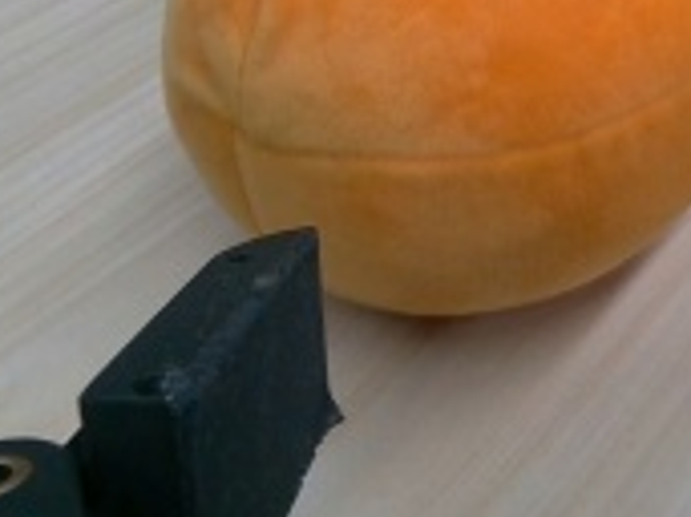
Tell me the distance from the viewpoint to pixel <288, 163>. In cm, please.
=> 15.8 centimeters, roughly.
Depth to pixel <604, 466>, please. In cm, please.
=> Approximately 18.8 centimeters.
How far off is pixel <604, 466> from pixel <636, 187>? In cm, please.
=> ~6.6 centimeters
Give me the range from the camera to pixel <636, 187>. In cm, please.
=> Pixel <636, 187> sits about 15.9 centimeters away.
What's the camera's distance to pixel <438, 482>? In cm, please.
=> 19.2 centimeters from the camera.
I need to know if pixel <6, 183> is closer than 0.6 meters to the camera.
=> yes
